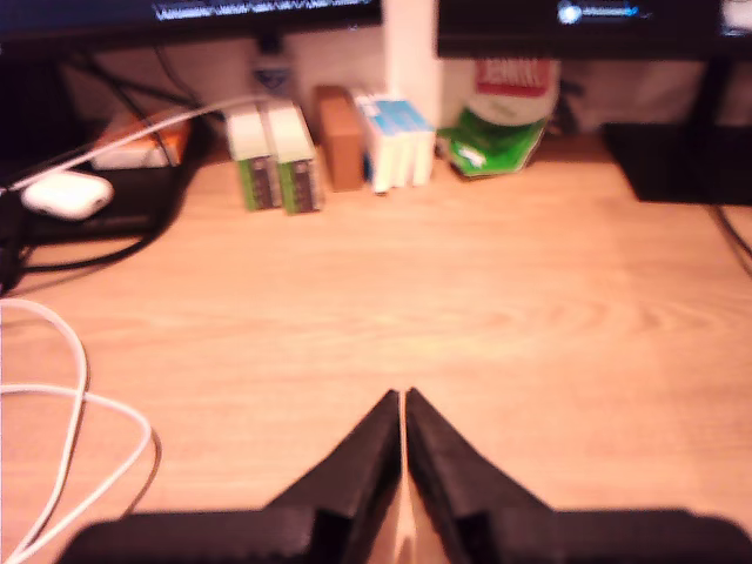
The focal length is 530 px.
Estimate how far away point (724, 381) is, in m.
0.295
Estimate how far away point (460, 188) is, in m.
0.498
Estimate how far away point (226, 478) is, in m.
0.251
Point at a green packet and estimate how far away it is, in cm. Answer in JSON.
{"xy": [499, 135], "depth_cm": 54.5}
